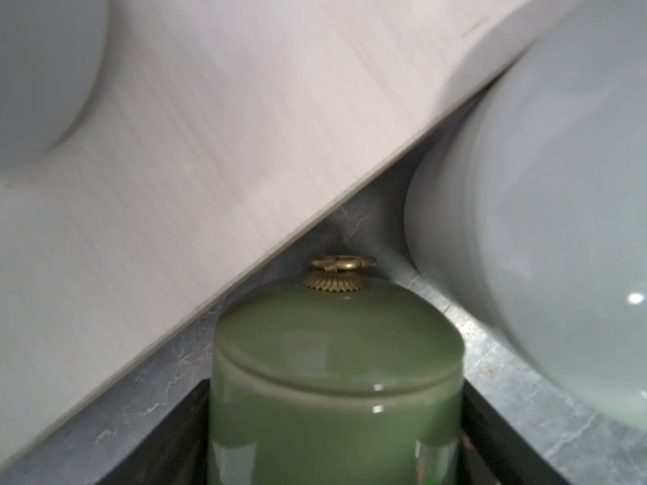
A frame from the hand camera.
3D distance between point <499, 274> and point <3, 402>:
13 cm
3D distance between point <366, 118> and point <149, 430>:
17 cm
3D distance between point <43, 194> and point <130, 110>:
3 cm
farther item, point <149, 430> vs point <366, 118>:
point <149, 430>
